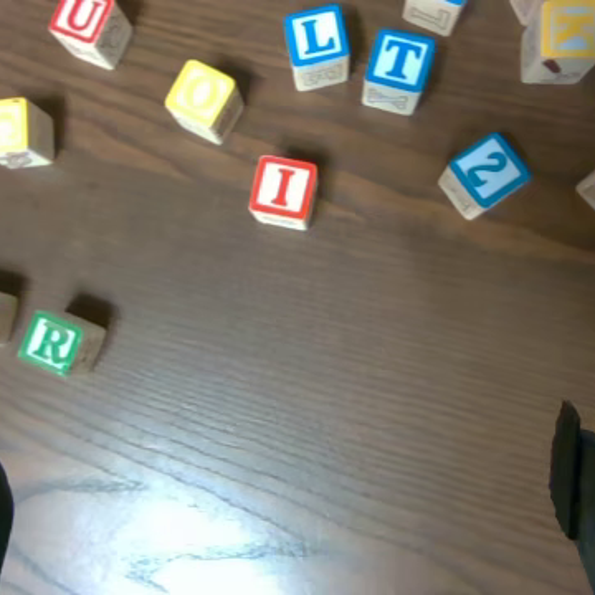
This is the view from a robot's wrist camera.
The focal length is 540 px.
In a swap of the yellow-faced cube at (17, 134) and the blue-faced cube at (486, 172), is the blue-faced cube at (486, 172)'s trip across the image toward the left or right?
left
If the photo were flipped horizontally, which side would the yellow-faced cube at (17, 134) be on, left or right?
right
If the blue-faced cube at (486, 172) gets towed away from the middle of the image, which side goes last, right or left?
left
